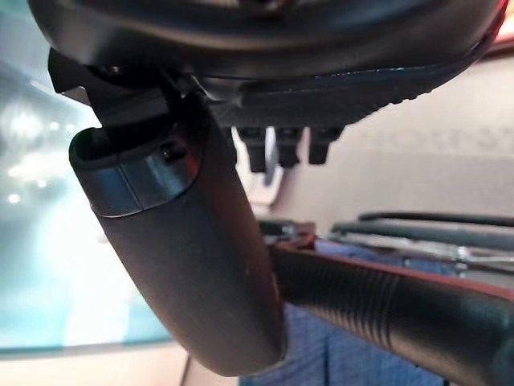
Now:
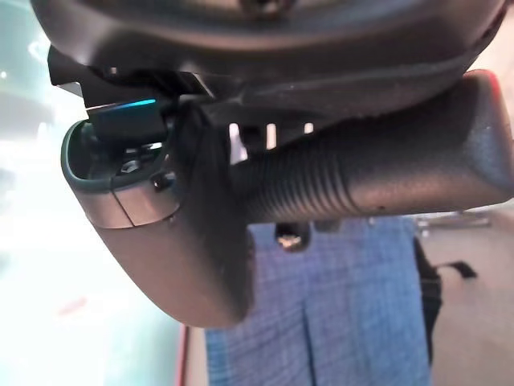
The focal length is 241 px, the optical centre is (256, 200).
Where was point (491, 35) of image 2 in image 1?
on the gripper
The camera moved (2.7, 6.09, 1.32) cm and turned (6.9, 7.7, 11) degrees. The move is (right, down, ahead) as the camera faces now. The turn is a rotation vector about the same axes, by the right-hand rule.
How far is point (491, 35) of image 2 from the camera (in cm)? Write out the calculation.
Same point in image 1: it moves with the camera, so can't triangulate
Depth: about 4.5 cm
